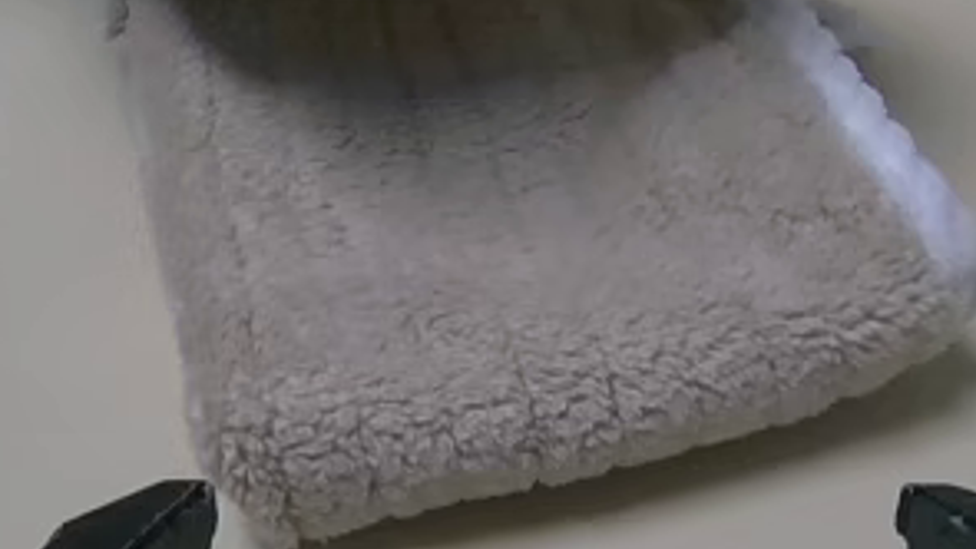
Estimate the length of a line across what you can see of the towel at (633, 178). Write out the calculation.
Actual size ≈ 13.6 cm
Edges: (168, 271), (894, 126)
Size in pixels = √((894 − 168)² + (271 − 126)²) = 740 px
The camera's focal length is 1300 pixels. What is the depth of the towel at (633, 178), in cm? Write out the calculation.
Distance = focal length × actual size / size in pixels = 1300 × 13.6 / 740 = 23.9 cm
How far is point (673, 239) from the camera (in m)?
0.230
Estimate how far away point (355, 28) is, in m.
0.272
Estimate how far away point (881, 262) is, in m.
0.219
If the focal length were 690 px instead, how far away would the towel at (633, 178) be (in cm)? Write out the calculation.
Distance = focal length × actual size / size in pixels = 690 × 13.6 / 740 = 12.7 cm
